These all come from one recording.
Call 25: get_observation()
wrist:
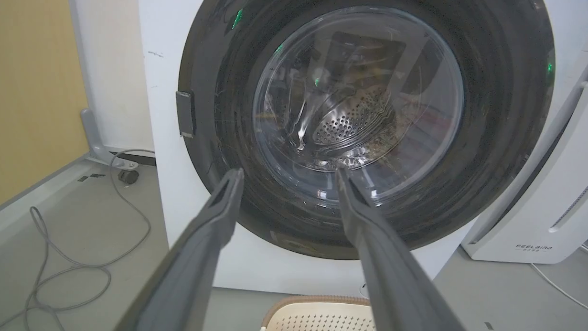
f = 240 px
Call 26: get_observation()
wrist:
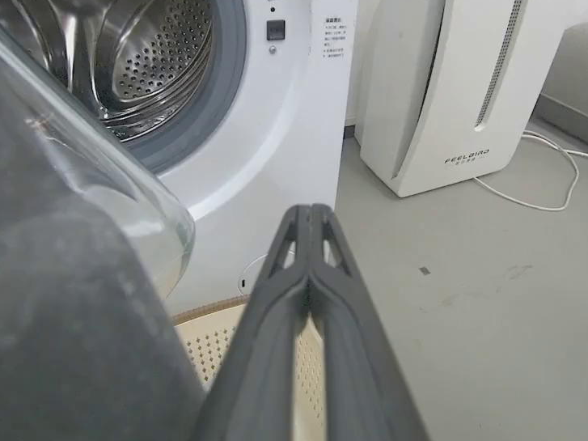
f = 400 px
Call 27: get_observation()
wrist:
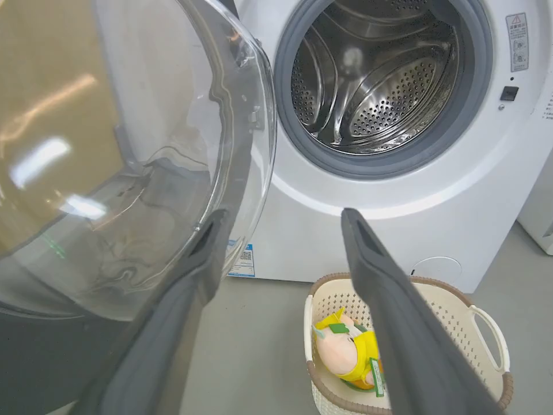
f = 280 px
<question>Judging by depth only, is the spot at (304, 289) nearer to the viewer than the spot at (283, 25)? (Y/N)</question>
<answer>N</answer>
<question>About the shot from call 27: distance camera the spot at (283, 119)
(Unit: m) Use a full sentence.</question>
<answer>Measured from the camera, the spot at (283, 119) is 0.484 metres away.</answer>
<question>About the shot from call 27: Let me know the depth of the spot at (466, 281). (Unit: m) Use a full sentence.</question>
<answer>In camera coordinates, the spot at (466, 281) has a depth of 0.618 metres.</answer>
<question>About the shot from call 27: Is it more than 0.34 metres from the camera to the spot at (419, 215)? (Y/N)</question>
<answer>Y</answer>
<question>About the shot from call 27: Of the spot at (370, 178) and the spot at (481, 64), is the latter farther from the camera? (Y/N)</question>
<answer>N</answer>
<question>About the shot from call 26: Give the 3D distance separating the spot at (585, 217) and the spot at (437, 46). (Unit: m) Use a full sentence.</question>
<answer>The spot at (437, 46) lies at a distance from the spot at (585, 217) of about 0.592 metres.</answer>
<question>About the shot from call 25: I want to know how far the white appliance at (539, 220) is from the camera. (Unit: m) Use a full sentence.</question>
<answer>Relative to the camera, the white appliance at (539, 220) sits at a depth of 0.665 metres.</answer>
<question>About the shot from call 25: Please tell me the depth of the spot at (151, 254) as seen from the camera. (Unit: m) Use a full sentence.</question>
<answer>Along the camera's viewing axis, the spot at (151, 254) is 0.643 metres out.</answer>
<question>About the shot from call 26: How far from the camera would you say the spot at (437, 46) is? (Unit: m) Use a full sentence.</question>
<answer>From where the picture was taken, the spot at (437, 46) is about 0.750 metres away.</answer>
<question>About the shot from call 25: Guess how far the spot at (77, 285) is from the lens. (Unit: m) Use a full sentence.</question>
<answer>From where the picture was taken, the spot at (77, 285) is about 0.540 metres away.</answer>
